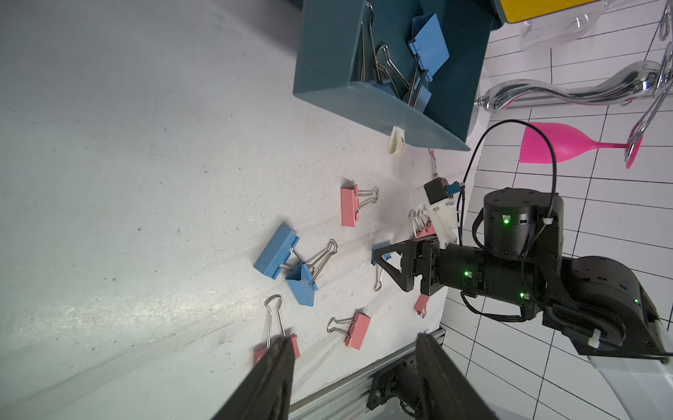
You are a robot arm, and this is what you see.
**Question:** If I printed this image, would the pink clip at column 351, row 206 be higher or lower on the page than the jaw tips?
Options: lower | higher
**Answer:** higher

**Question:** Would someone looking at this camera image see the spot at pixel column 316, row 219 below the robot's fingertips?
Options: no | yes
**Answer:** no

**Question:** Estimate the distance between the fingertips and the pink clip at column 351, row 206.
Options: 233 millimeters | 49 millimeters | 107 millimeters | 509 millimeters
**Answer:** 233 millimeters

